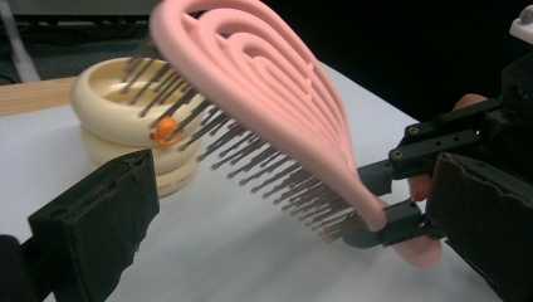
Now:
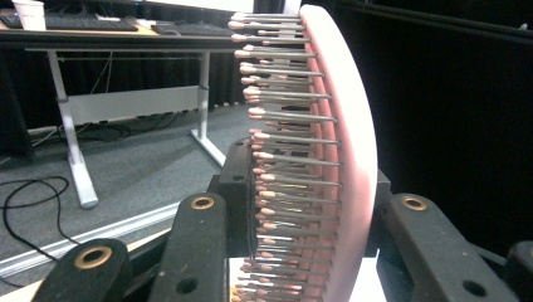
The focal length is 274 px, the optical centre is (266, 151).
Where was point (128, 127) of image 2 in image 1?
[84, 33]
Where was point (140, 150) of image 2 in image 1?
[98, 57]
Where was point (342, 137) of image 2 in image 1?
moved
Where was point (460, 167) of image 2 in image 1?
[424, 78]
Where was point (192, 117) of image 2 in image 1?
hidden
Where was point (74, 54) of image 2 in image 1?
out of view
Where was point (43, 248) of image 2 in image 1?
out of view
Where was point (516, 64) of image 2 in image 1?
out of view
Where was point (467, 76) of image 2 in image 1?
out of view
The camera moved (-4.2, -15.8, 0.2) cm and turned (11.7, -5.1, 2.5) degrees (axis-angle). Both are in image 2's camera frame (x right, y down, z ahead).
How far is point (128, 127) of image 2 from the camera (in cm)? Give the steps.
Match in image 1: (84, 33)
Lens distortion: small
Corrected for the turn = (84, 33) rotated by (-11.7, 5.1, -2.5) degrees = (123, 105)
Disparity in y = 105 − 127 = -22 px
Pixels from centre = 105 − 151 = -46 px
Depth = (focal length × move down − pixels from centre × move ahead) / disparity = (274 × (-15.8) − (-46) × 0.2) / (-22) = (-4329.2 − (-9.2)) / (-22) = -4320 / (-22) = 196.4 cm
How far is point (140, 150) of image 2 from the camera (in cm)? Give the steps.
Match in image 1: (98, 57)
Lens distortion: small
Corrected for the turn = (98, 57) rotated by (-11.7, 5.1, -2.5) degrees = (134, 125)
Disparity in y = 125 − 150 = -25 px
Pixels from centre = 125 − 151 = -26 px
Depth = (focal length × move down − pixels from centre × move ahead) / disparity = (274 × (-15.8) − (-26) × 0.2) / (-25) = (-4329.2 − (-5.2)) / (-25) = -4324 / (-25) = 173.0 cm
